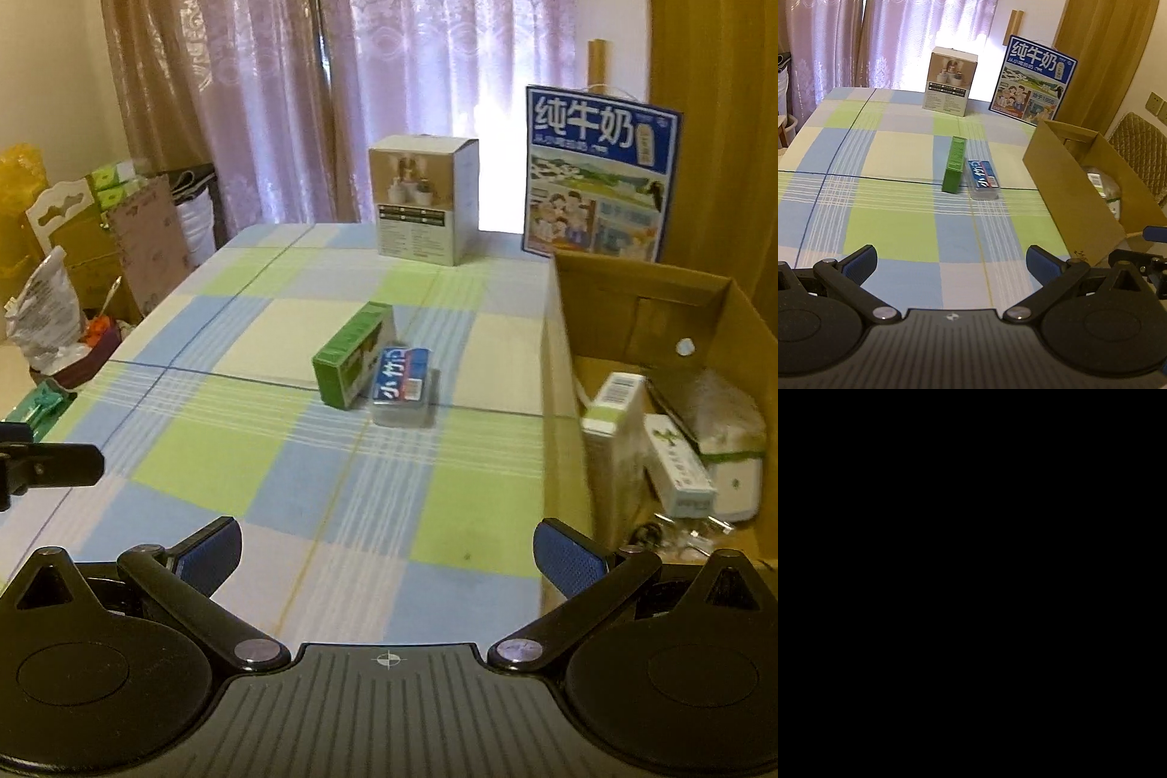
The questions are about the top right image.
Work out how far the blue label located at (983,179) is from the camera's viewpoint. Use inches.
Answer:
17.7
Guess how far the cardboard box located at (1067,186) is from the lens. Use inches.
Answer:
16.5
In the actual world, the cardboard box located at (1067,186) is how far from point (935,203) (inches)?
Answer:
10.0
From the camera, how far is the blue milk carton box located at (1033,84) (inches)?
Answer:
26.4
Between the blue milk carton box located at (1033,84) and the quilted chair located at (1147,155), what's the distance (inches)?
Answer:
23.1
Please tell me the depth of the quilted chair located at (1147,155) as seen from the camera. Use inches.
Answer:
29.9
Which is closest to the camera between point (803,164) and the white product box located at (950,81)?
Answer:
point (803,164)
